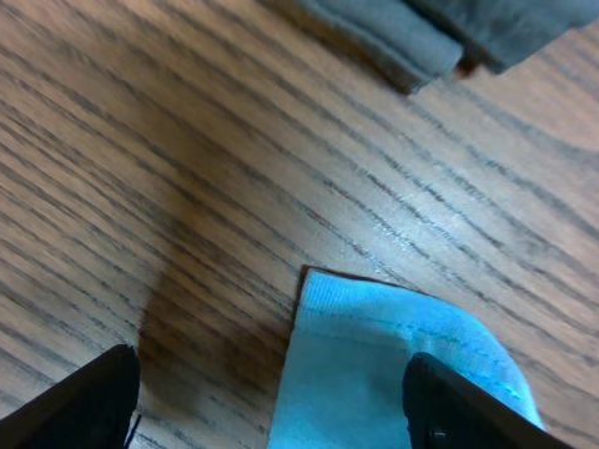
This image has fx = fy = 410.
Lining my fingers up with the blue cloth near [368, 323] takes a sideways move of 2.4 centimeters right.
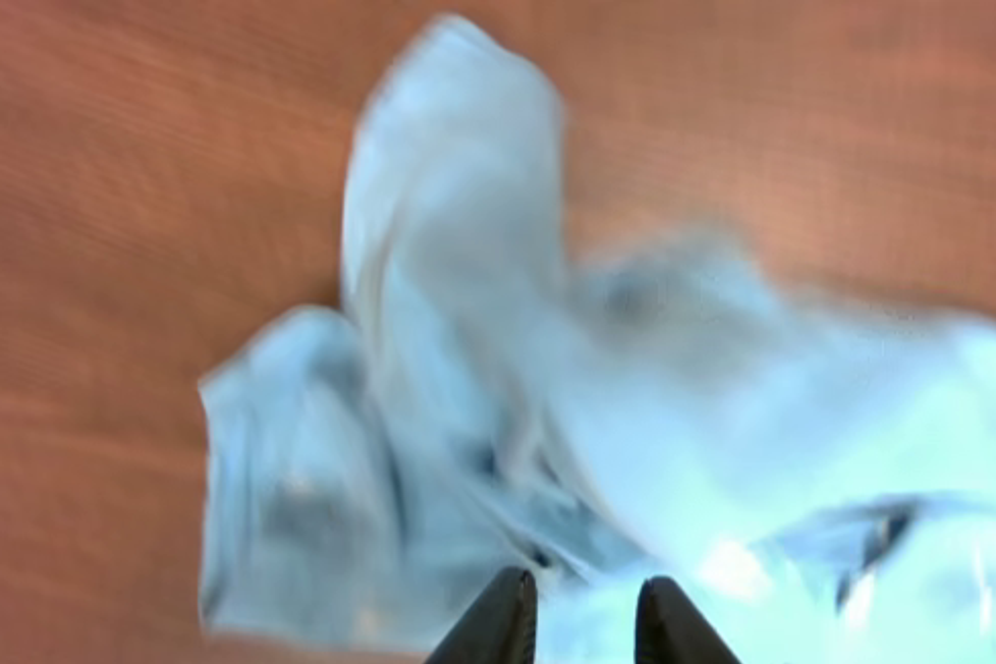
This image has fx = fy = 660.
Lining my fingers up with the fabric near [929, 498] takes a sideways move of 16.0 centimeters right.
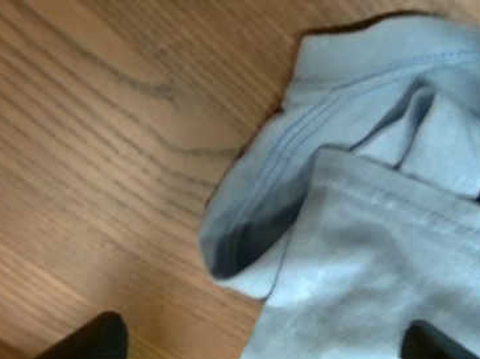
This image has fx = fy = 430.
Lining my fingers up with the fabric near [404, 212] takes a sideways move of 5.1 centimeters right.
